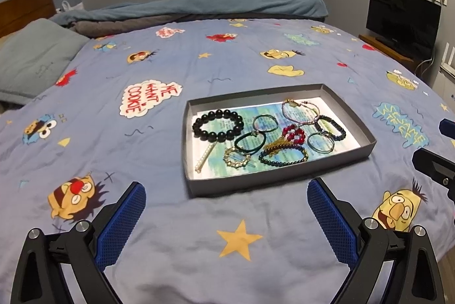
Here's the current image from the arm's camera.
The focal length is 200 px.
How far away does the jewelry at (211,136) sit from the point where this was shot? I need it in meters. 0.332 m
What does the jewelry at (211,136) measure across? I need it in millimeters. 91 mm
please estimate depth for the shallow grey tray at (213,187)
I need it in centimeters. 24.6 cm
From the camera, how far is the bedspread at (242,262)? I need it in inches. 7.4 in
